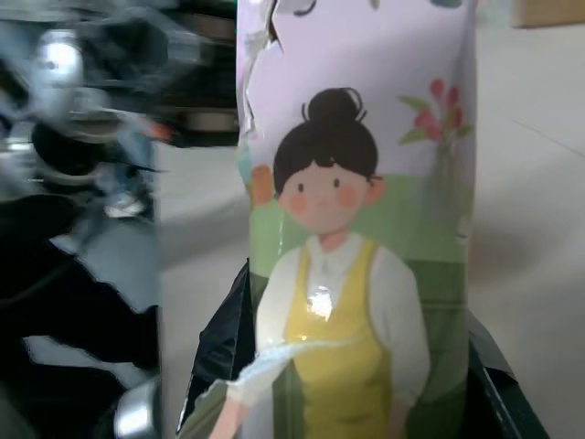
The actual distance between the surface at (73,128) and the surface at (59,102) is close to 2.1 cm.
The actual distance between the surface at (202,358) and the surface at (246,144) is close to 3.9 cm.
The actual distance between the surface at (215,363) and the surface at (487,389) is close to 4.8 cm.
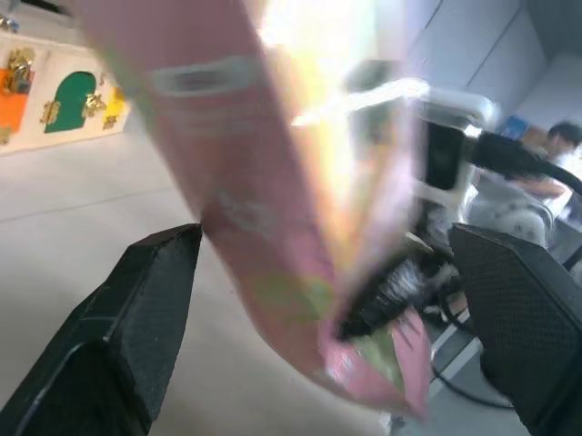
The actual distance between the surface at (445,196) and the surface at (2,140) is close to 41.0 cm.
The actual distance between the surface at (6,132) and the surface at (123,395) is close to 40.3 cm.
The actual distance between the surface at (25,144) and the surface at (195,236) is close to 40.8 cm.
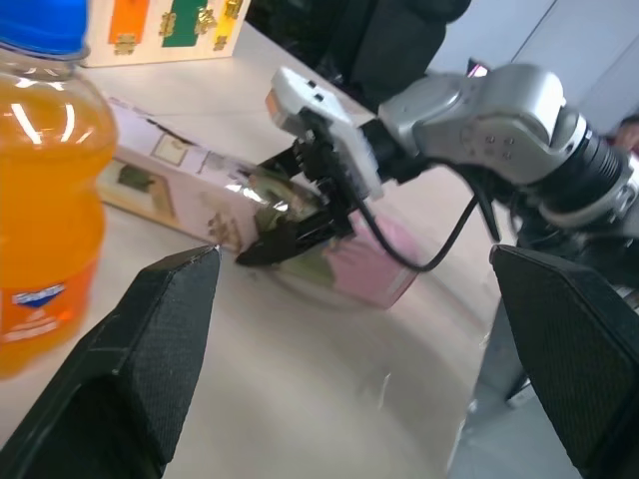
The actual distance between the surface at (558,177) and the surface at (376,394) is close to 17.9 cm.
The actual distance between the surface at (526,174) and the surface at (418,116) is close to 7.8 cm.
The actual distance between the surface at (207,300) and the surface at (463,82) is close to 23.5 cm.
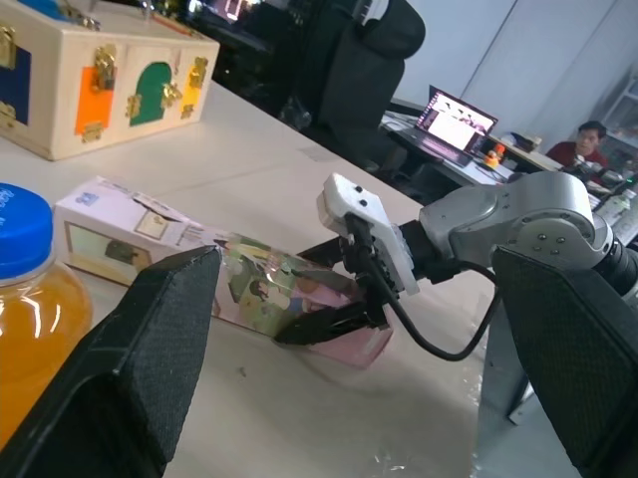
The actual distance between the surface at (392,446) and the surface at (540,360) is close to 22.3 cm.
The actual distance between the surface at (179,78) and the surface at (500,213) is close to 41.9 cm.
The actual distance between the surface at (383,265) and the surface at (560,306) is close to 20.7 cm.
